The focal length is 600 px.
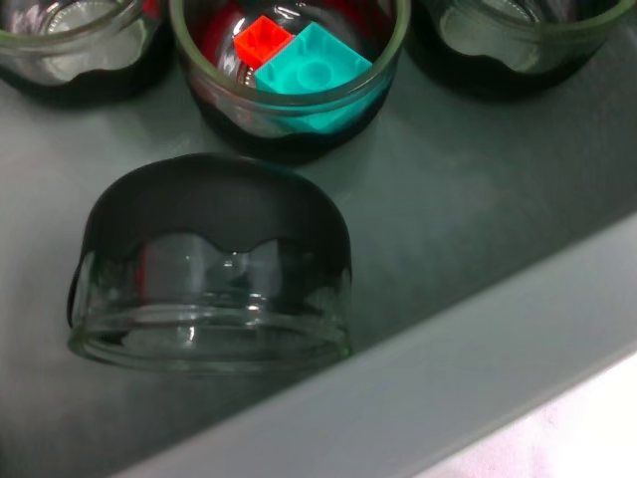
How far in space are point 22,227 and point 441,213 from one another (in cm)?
15.4

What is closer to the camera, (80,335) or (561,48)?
(80,335)

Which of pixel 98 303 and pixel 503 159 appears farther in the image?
pixel 503 159

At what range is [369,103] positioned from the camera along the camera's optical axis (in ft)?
0.682

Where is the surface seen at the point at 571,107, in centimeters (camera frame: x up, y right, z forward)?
(5.4, 10.4, 24.6)

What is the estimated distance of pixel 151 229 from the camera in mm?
151

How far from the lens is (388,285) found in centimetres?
21.9

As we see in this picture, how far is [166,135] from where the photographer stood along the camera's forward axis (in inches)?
9.21

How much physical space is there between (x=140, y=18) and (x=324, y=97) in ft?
0.242

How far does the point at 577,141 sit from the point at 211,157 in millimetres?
154

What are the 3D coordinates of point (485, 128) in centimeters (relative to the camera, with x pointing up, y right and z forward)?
(4.5, 6.9, 24.1)

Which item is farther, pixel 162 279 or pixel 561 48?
pixel 561 48

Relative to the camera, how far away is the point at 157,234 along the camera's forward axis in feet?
0.492

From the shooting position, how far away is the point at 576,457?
0.656 feet

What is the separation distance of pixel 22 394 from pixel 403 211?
0.482ft

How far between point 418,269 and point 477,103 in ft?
0.245

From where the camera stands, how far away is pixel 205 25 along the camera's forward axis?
0.223 metres

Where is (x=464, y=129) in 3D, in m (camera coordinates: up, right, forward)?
(0.045, 0.060, 0.241)

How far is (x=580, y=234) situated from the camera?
228 mm

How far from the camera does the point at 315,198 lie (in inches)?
6.62
